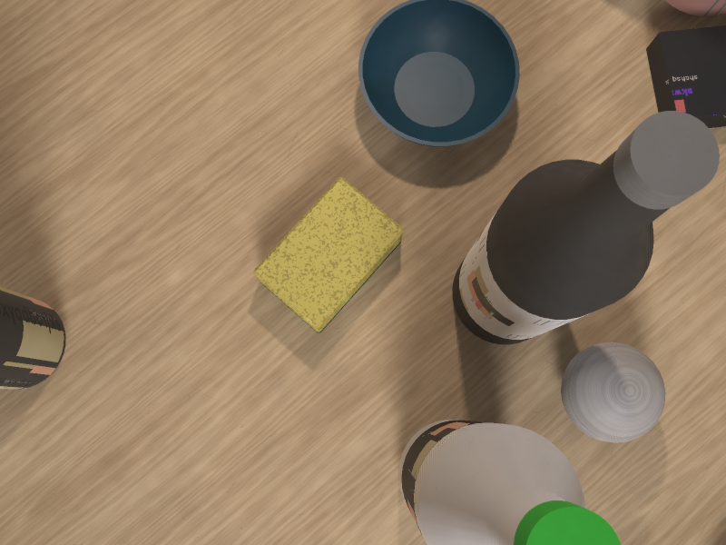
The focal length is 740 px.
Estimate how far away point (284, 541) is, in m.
0.511
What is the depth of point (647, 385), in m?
0.468
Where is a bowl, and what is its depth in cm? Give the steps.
Pixel: (438, 71)
Edge pixels: (358, 73), (519, 73)
Span in the image = 519 − 358 = 161 px
Real span ≈ 11.7 cm
Distance from the camera = focal length × real span ÷ span in the image = 740 × 11.7 ÷ 161 = 53.8 cm
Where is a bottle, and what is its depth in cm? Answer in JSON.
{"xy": [580, 231], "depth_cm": 31.1}
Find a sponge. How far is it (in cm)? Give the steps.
Pixel: (329, 254)
Edge pixels: (285, 303), (374, 203)
Span in the image = √((374 − 285)² + (303 − 203)²) = 134 px
Real span ≈ 9.3 cm
Distance from the camera = focal length × real span ÷ span in the image = 740 × 9.3 ÷ 134 = 51.4 cm
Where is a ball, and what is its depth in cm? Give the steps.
Pixel: (613, 392)
Edge pixels: (561, 392), (664, 392)
Span in the image = 664 − 561 = 103 px
Real span ≈ 6.4 cm
Distance from the camera = focal length × real span ÷ span in the image = 740 × 6.4 ÷ 103 = 46.0 cm
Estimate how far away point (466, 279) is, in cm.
47.3
